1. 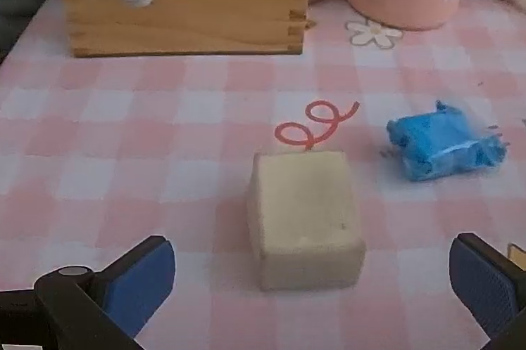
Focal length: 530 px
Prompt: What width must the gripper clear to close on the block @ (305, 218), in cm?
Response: 4.3

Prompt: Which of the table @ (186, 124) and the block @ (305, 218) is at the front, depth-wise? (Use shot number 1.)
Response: block

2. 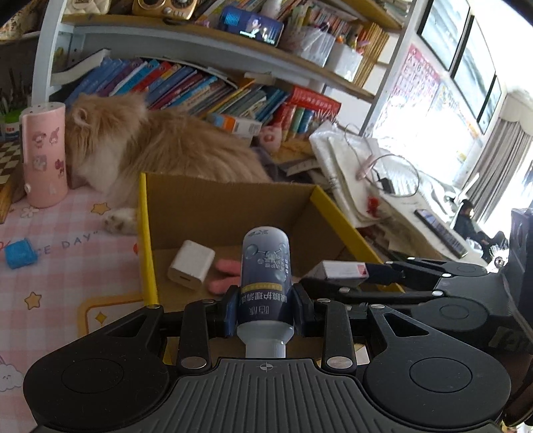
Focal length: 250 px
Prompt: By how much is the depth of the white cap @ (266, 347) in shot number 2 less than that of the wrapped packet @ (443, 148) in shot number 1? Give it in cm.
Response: 13.2

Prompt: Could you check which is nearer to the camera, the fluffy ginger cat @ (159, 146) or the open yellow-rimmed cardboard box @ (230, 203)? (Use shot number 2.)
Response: open yellow-rimmed cardboard box

